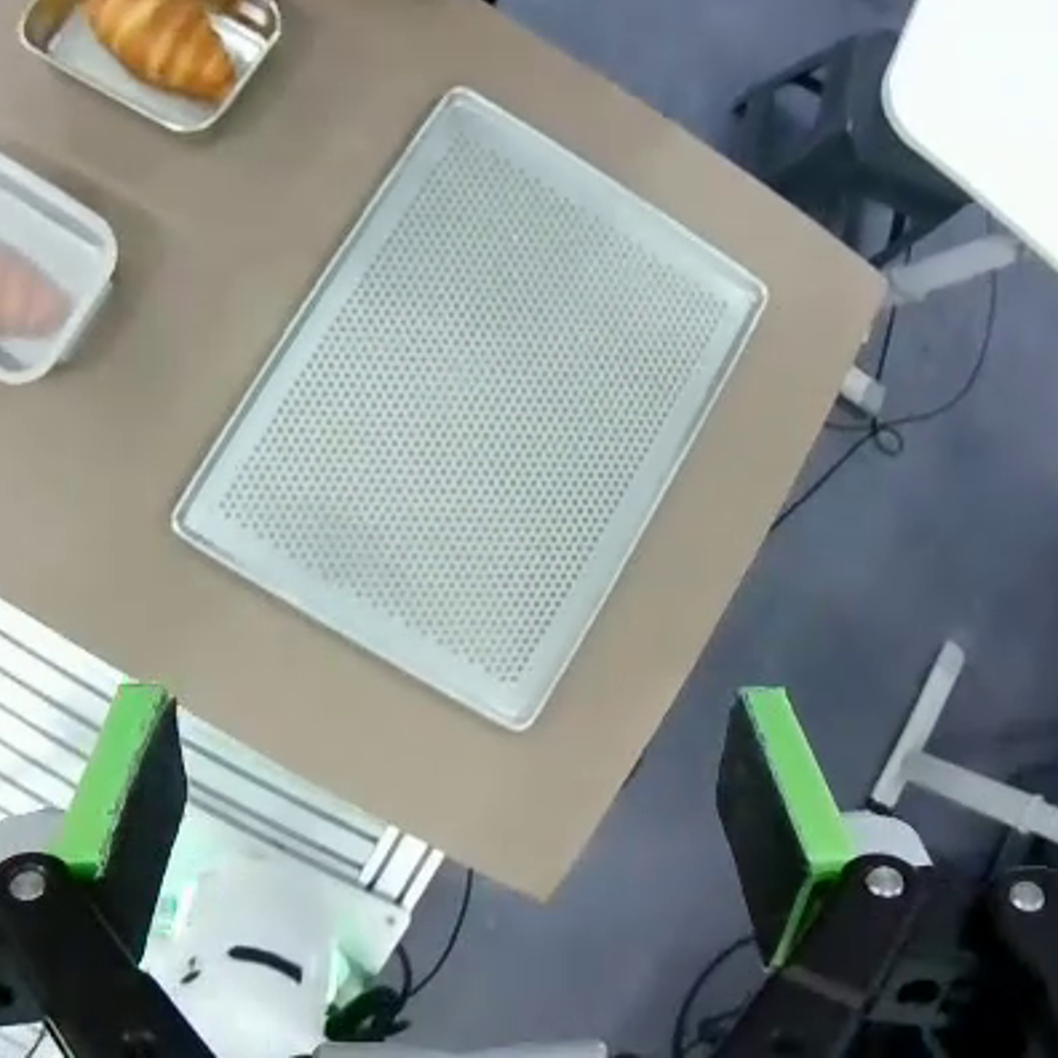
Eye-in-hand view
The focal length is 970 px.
<question>Let's figure out how wide the perforated metal tray at (439, 471) is.</question>
<answer>Roughly 30.6 centimetres</answer>
<question>Tell me how far it is between the golden ridged croissant at (148, 28) and the perforated metal tray at (439, 471).</question>
<answer>Roughly 40.0 centimetres</answer>
<question>Depth estimate for the golden ridged croissant at (148, 28), please.</question>
<answer>Roughly 65.3 centimetres</answer>
